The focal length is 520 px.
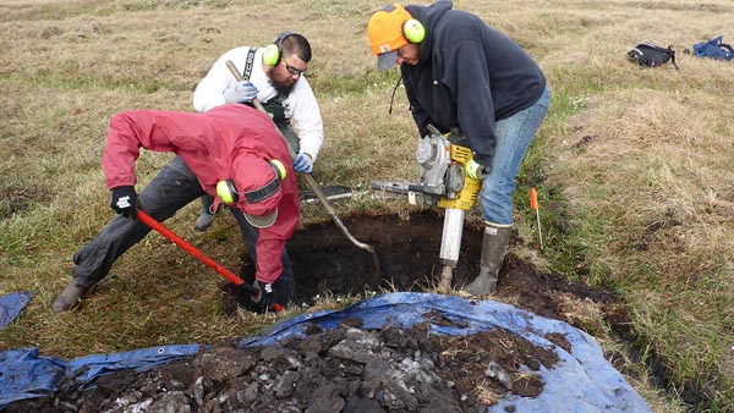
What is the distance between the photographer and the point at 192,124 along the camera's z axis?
313cm

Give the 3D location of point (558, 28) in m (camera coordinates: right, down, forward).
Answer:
(4.42, -4.11, 11.98)

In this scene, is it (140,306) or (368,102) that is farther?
(368,102)

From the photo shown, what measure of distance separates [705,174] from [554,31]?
8.29m

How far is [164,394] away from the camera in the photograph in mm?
2408

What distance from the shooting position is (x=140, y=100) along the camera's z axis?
25.0ft

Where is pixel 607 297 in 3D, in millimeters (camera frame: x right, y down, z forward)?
(1649, 625, 3557)

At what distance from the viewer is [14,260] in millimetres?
3979

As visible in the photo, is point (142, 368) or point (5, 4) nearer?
point (142, 368)

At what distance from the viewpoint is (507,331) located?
2805mm

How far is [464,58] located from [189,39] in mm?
9705

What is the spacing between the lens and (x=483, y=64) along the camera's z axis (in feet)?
10.2

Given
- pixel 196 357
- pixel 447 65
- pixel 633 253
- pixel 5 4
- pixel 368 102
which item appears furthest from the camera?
pixel 5 4

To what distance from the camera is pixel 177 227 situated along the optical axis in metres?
4.44

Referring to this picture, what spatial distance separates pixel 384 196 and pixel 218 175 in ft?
5.57

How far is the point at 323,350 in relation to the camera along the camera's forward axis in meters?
2.59

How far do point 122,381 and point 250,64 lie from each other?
8.79ft

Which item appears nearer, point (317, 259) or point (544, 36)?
point (317, 259)

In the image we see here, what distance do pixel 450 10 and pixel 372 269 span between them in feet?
7.38

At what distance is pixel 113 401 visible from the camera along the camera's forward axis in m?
2.46

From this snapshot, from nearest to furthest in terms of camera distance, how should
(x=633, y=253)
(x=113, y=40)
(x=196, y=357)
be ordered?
(x=196, y=357), (x=633, y=253), (x=113, y=40)

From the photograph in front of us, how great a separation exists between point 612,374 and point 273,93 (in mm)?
3210

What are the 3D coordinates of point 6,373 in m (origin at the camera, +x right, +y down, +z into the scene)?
(-1.86, 0.86, 2.67)
